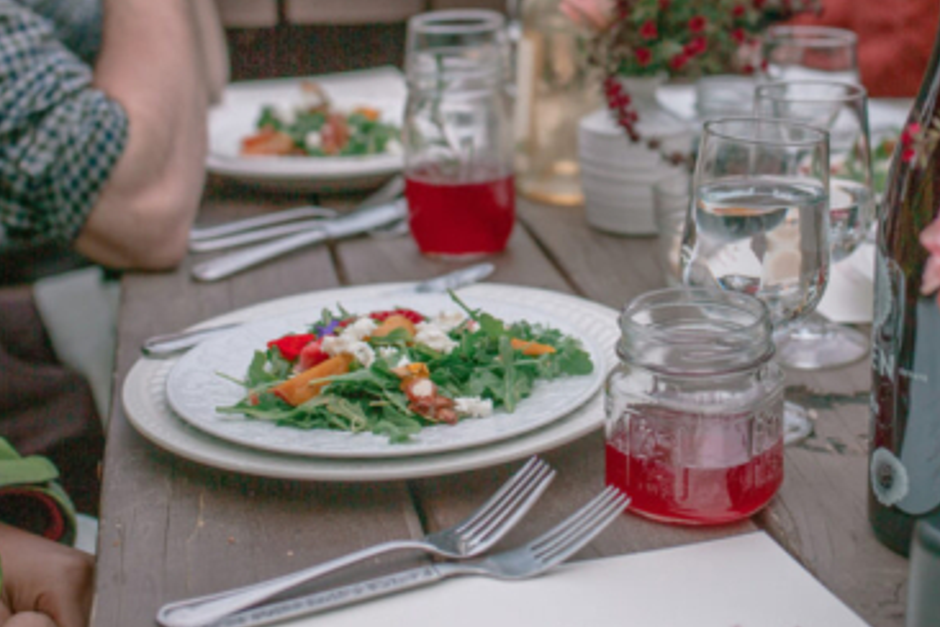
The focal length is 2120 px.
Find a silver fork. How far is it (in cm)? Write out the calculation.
Location: (437, 546)
Endpoints: (165, 623), (550, 479)
Size in the image = √((550 - 165)² + (623 - 479)²) = 411 px
Physical size ≈ 18.6 cm
Distance = focal length · physical size / size in the image = 2120 · 18.6 / 411 = 95.9 cm
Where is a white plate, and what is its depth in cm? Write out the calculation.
Location: (389, 468)
Endpoints: (137, 427), (599, 397)
Size in the image = √((599 - 137)² + (427 - 397)²) = 463 px
Physical size ≈ 22.6 cm
Distance = focal length · physical size / size in the image = 2120 · 22.6 / 463 = 103.5 cm
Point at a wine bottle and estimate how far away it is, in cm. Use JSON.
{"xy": [923, 183], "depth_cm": 99.3}
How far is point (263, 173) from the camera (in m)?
1.524
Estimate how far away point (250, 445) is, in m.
1.002
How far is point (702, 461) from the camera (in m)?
0.969
